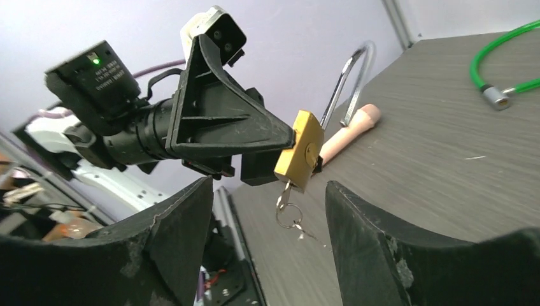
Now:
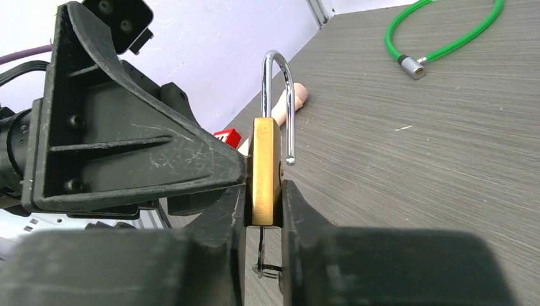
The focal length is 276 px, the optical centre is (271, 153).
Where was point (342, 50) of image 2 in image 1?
[422, 76]
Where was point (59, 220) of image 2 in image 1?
[159, 194]
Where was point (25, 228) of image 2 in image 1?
[138, 196]
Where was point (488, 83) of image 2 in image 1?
out of view
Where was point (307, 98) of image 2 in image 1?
[379, 119]
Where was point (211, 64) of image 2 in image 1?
[292, 80]
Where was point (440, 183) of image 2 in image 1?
[507, 217]
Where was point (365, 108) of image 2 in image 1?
[437, 134]
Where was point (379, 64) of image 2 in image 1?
[460, 91]
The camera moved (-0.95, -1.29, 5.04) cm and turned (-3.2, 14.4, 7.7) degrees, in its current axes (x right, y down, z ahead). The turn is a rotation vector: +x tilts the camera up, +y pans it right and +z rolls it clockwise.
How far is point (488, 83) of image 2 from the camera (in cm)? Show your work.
Match in image 1: out of view, so can't triangulate
Depth: about 37.4 cm
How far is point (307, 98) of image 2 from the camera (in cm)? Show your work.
Match in image 1: (379, 119)
Lens distortion: small
With the camera's turn undone = (379, 119) rotated by (3.2, -14.4, -7.7) degrees = (299, 97)
Parallax in x = 299 - 307 = -8 px, too small to triangulate
Depth: about 59.1 cm
